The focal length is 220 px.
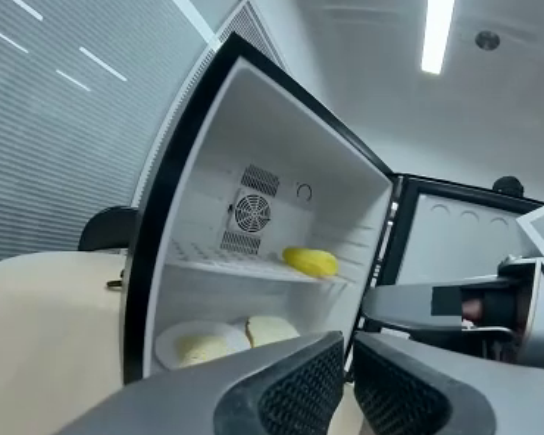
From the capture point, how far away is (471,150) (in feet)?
6.628

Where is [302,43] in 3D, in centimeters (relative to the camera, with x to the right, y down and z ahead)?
(19.3, -178.1, 194.6)

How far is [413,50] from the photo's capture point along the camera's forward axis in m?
1.909

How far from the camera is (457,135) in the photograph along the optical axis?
2.133 meters

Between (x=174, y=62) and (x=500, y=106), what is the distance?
12.331 feet

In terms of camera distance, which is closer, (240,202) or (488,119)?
(240,202)

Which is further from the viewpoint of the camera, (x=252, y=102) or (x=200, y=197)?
(x=200, y=197)

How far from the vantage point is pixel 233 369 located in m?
0.075

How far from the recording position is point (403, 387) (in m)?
0.058

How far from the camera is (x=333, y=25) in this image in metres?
2.144

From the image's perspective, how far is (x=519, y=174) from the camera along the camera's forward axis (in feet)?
5.360

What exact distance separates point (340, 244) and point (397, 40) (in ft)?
9.342

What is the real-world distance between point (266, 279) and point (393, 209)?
332 millimetres

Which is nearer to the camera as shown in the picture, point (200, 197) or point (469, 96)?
point (200, 197)

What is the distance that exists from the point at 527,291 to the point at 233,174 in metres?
0.474

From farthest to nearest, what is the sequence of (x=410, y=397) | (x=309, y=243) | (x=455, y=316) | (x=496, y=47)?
(x=496, y=47) → (x=309, y=243) → (x=455, y=316) → (x=410, y=397)

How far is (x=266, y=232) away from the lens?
1.722ft

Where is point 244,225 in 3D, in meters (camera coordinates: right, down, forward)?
(-0.058, 0.017, 0.490)

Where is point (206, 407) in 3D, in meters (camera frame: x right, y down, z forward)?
(-0.022, 0.052, 0.054)

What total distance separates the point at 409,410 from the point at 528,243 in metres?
0.117

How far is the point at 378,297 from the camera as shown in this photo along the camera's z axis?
0.422ft

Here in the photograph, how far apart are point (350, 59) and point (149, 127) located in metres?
2.750

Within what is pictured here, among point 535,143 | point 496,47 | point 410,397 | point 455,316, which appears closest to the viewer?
point 410,397
